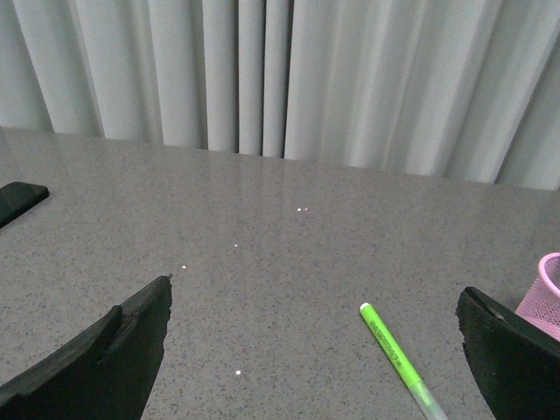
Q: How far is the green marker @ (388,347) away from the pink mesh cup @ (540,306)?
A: 14.5 centimeters.
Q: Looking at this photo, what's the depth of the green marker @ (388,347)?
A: 33.4 centimeters.
